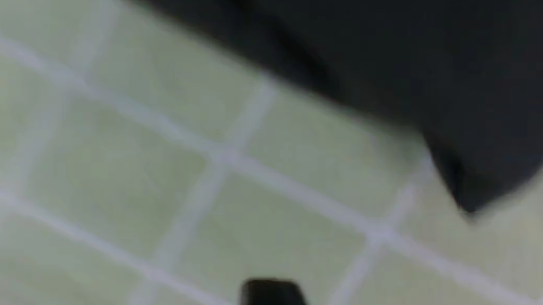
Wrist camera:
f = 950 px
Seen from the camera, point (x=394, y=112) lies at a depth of 24 centimetres.
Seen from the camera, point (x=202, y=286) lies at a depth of 25 centimetres.
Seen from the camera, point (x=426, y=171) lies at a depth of 24 centimetres.
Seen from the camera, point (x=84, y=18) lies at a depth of 23 centimetres.
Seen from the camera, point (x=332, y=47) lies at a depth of 23 centimetres.
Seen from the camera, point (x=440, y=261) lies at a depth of 25 centimetres.
